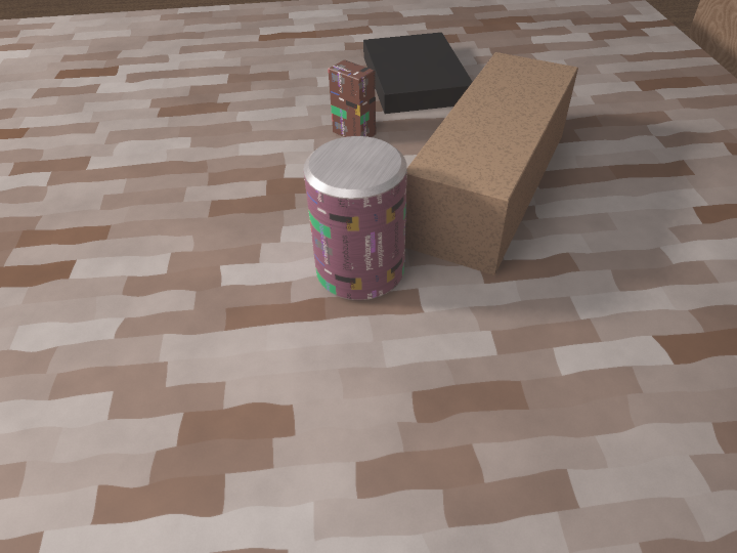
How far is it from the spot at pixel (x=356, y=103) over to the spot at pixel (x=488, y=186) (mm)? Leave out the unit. 216
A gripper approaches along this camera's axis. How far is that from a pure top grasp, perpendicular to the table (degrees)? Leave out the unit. 45
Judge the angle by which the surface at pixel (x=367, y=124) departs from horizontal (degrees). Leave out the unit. 90
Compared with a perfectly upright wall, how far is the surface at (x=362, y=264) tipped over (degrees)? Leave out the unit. 0
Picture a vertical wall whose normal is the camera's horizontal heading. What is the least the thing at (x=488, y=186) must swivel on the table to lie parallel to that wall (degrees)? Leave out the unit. 64
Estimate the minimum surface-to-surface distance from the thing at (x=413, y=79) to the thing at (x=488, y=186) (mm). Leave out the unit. 37
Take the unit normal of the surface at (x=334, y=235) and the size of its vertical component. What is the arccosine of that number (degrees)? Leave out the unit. 90
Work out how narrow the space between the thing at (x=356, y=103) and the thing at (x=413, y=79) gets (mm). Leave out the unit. 40
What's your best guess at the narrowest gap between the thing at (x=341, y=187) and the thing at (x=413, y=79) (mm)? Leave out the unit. 219
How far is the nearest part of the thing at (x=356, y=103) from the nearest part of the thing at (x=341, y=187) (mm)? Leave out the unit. 155
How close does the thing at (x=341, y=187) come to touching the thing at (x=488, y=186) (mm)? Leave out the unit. 9
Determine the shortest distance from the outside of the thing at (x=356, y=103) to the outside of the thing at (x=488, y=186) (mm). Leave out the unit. 100
